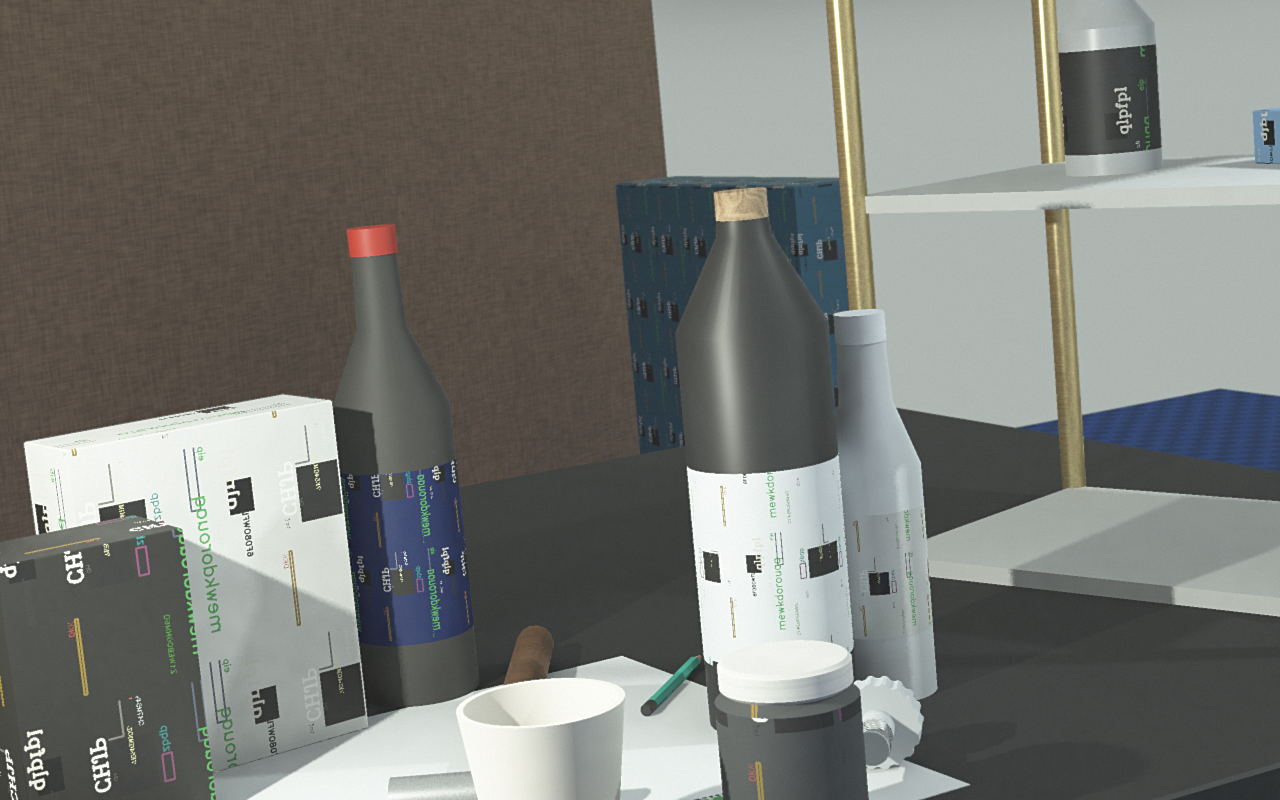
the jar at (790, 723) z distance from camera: 1.08 m
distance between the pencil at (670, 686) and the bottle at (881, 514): 0.18 m
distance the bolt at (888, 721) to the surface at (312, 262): 4.07 m
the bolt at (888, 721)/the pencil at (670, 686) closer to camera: the bolt
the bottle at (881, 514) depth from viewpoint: 1.33 m
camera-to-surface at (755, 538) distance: 1.28 m
